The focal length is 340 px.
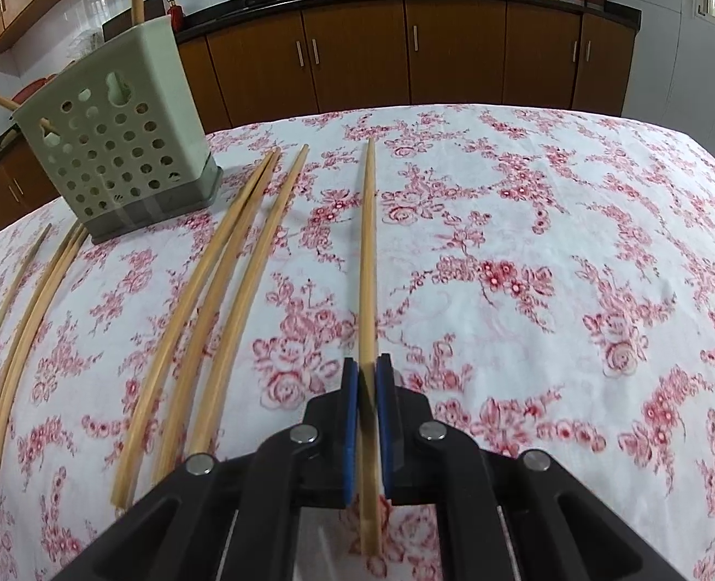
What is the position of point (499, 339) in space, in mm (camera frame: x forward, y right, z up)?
(134, 60, -21)

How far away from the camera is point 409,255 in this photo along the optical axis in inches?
6.74

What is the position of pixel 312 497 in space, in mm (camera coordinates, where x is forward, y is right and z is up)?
(67, -11, -48)

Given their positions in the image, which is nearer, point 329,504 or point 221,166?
point 329,504

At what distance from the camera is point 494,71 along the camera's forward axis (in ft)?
3.601

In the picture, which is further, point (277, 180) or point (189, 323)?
point (277, 180)

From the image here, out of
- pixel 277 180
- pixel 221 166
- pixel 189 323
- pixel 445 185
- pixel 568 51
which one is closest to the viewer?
pixel 189 323

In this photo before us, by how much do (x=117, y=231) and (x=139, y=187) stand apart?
5.1cm

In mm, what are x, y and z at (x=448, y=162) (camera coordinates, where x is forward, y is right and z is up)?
(228, 66, 94)

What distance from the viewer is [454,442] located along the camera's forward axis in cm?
7.4

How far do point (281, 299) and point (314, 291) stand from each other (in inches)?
0.65

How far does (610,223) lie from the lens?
172mm

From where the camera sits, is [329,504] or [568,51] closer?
[329,504]

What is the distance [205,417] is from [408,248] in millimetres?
128

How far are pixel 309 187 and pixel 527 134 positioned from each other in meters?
0.204

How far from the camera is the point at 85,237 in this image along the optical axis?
0.777 feet

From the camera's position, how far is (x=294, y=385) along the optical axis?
0.132 m

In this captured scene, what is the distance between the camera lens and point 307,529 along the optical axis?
0.095m

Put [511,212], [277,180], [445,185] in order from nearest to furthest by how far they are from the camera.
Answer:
[511,212]
[445,185]
[277,180]

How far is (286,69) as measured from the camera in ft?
3.529

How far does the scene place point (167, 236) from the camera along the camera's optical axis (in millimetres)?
210

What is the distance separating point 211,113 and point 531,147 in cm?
135.4

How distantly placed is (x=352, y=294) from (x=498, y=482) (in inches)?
4.29
